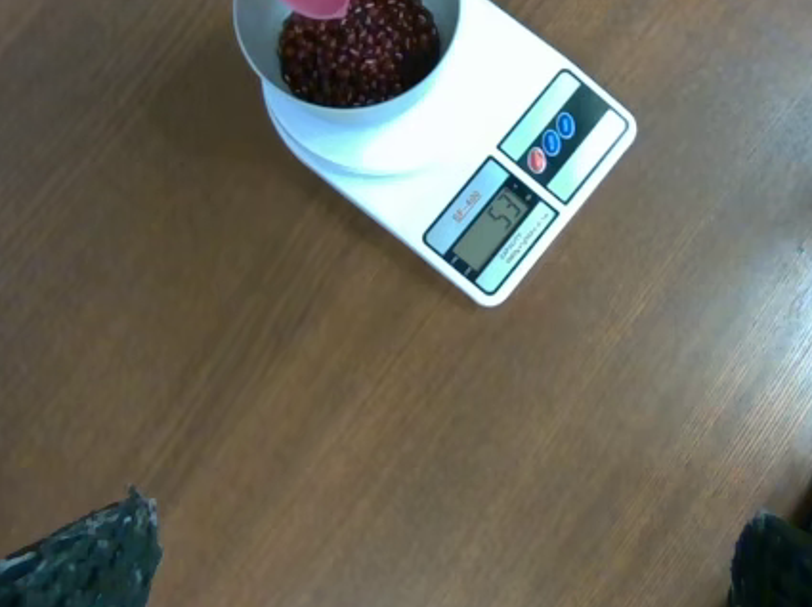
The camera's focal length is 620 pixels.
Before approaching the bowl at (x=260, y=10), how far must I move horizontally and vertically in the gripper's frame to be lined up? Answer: 108 mm to the left and 78 mm up.
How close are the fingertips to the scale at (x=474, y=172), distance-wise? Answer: 309 mm.
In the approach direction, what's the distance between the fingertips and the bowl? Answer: 313 mm.
